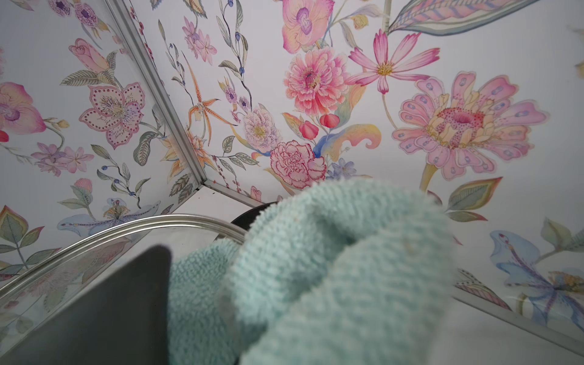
What depth does the camera see pixel <460, 151> at?
A: 95mm
B: 291mm
C: 166mm
Answer: B
What depth does the camera see pixel <246, 118> at?
A: 494mm
B: 757mm
Answer: A
What depth does the camera see pixel <192, 12> at?
A: 407mm
B: 685mm
C: 1935mm
D: 1151mm
Answer: A
